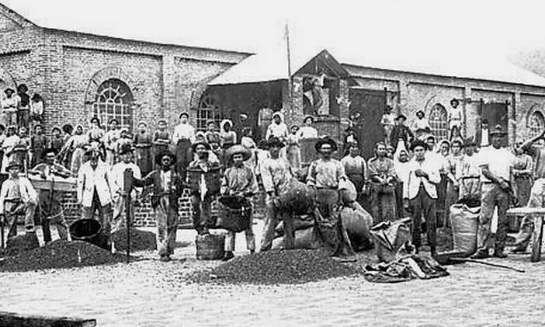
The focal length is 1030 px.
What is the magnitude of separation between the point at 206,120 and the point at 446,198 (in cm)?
1384

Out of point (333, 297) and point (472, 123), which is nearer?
point (333, 297)

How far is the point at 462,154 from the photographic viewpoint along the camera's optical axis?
18748 mm

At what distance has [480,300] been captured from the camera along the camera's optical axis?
36.3 feet

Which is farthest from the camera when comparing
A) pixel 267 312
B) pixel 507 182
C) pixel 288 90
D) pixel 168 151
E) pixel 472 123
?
pixel 472 123

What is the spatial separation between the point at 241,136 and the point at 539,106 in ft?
58.0

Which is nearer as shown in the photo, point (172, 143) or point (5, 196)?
point (5, 196)

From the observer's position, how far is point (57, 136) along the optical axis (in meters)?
24.1

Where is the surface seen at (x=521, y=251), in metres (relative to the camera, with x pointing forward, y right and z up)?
(16.43, 3.95, -1.39)

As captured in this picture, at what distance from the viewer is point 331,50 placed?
1296 inches

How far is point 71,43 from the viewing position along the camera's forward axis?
1083 inches

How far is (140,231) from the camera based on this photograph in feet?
65.5

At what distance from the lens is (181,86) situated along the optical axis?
30110mm

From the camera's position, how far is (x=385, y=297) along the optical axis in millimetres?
11456

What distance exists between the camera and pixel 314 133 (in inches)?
975

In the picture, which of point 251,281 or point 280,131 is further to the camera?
point 280,131

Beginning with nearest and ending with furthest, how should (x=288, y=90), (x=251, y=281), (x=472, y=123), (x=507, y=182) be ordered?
(x=251, y=281), (x=507, y=182), (x=288, y=90), (x=472, y=123)

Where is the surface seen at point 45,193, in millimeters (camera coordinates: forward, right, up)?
(20718, -4578, -610)

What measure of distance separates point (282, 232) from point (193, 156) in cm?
462

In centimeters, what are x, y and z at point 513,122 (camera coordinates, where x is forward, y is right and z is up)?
(4106, 959, 164)

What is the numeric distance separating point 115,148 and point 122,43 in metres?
7.25

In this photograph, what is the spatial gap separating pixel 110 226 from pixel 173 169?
2.60 meters

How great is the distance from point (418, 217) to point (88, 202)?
19.1 feet
